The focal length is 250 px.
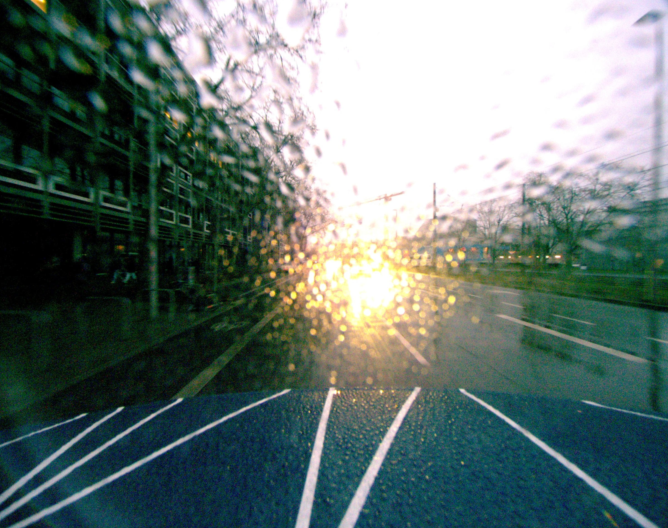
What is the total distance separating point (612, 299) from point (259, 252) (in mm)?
41629

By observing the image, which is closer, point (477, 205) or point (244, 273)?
point (244, 273)

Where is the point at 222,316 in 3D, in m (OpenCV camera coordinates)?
(-3.61, 1.71, 8.17)

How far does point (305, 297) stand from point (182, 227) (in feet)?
61.9

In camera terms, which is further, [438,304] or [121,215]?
[121,215]

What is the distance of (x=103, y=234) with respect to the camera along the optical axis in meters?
16.5

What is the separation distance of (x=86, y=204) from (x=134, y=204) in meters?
5.83

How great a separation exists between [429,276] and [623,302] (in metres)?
14.7

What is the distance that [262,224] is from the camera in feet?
135

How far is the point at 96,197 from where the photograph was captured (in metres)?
13.9

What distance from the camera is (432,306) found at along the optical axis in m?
8.93

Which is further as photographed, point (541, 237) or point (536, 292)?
point (541, 237)

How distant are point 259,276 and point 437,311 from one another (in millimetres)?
18268

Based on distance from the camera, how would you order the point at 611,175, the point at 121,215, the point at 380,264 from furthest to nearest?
the point at 611,175
the point at 380,264
the point at 121,215

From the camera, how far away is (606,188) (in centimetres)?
4754

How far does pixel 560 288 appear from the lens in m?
12.3

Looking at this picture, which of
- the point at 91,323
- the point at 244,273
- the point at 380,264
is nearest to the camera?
the point at 91,323

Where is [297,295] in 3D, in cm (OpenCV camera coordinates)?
(-181, 156, 1272)

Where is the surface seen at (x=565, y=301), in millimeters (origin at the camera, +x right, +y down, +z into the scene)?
(8509, 1382, 9350)

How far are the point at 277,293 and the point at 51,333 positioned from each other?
855cm

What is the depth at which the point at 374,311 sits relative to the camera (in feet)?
27.0

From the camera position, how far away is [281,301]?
35.5ft

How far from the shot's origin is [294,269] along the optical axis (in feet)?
107
